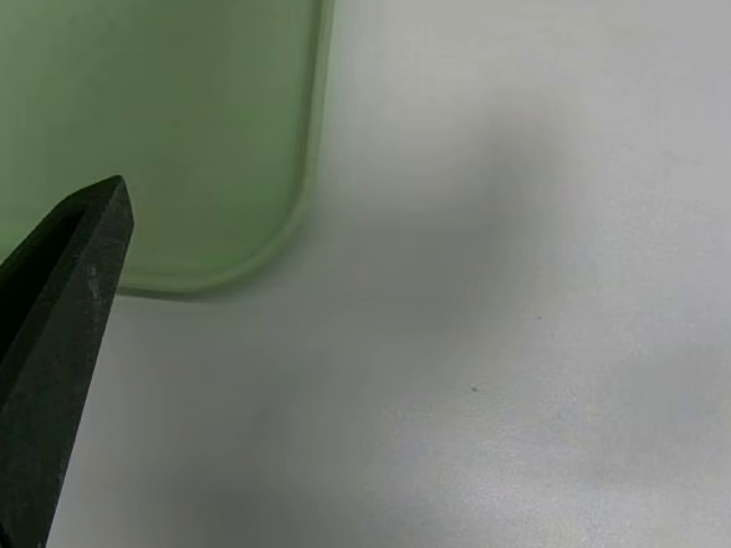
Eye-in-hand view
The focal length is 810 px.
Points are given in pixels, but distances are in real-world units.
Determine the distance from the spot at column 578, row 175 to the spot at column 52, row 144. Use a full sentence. The spot at column 578, row 175 and the spot at column 52, row 144 sit about 14.6 cm from each other.
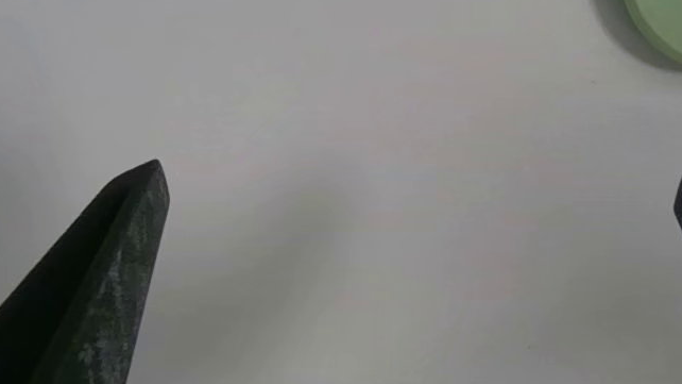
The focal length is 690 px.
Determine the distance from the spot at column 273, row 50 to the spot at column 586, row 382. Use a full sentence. The spot at column 273, row 50 and the spot at column 586, row 382 sit about 16.3 cm from each other.
